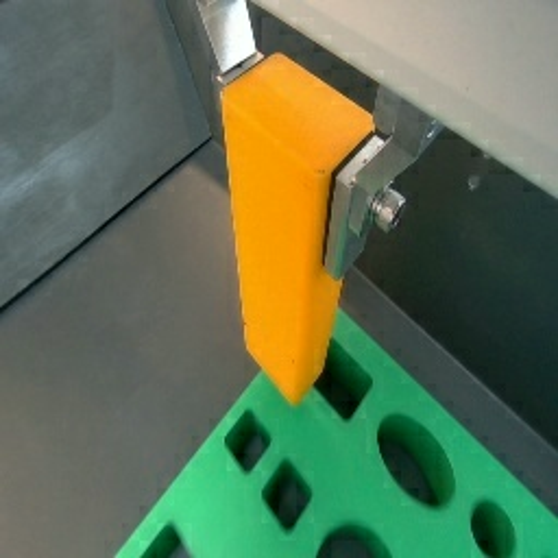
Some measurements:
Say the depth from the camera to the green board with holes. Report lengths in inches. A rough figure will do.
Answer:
9 in
